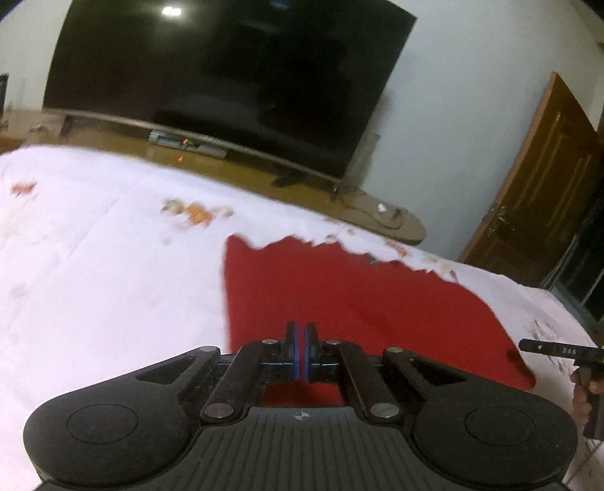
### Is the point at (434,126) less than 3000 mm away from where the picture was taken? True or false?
true

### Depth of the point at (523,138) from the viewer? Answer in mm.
It's 1163 mm away.

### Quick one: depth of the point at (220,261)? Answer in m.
Maybe 0.288 m.

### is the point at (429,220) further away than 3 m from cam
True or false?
false

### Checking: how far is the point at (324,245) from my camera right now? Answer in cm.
Its depth is about 40.6 cm.

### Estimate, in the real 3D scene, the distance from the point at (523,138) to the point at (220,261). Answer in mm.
Roughly 1785 mm.

